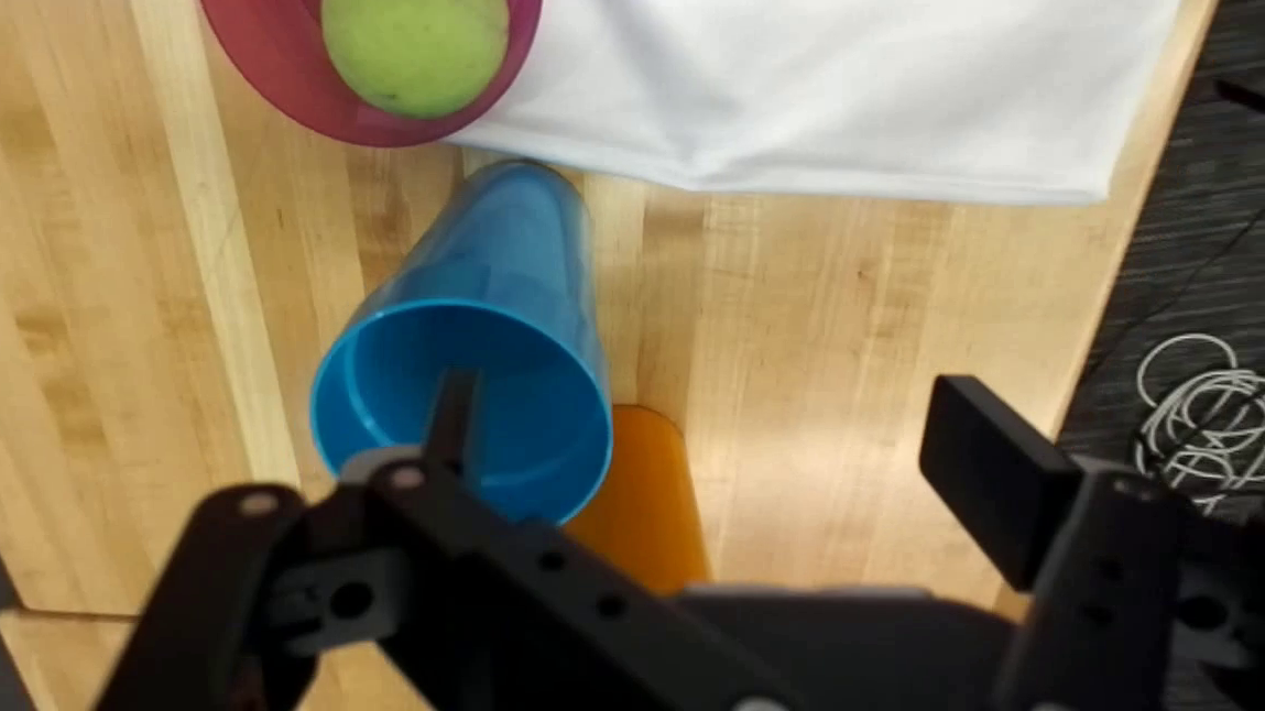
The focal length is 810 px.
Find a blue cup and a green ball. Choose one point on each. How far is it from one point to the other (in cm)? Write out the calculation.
Blue cup: at (484, 305), depth ~ 21.1 cm
Green ball: at (415, 15), depth ~ 25.6 cm
Gap in the image plane ~ 9.6 cm
Depth gap = 25.6 - 21.1 = 4.5 cm
Total distance = sqrt(gap in the image plane**2 + depth gap**2) = sqrt(9.6**2 + 4.5**2) = 10.6 cm
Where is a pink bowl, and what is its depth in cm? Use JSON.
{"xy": [259, 4], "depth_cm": 29.4}
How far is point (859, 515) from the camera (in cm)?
42.7
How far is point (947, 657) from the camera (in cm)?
8.5
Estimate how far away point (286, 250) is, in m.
0.372
